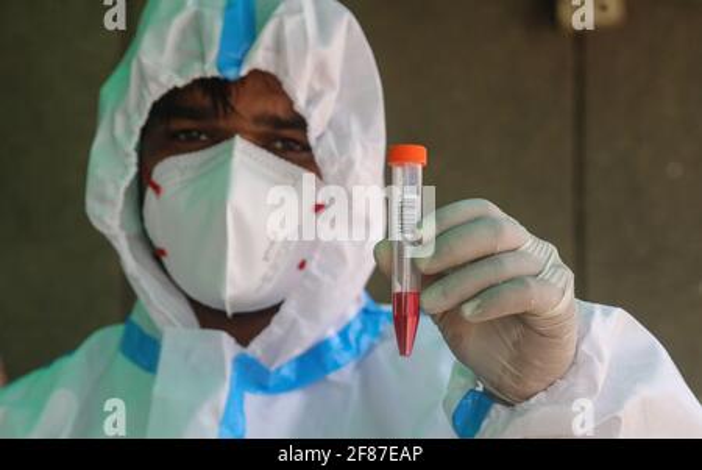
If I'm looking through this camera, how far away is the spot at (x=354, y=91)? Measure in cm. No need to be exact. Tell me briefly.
Depth: 83 centimetres.

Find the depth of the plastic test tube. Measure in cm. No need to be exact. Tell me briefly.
Close to 61 centimetres.

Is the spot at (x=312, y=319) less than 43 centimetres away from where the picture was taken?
No

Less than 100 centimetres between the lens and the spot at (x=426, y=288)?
Yes

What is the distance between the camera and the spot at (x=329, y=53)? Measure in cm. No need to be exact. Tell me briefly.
The camera is 81 centimetres from the spot at (x=329, y=53).

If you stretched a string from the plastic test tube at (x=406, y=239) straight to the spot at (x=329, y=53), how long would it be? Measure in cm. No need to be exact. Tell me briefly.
About 23 centimetres.

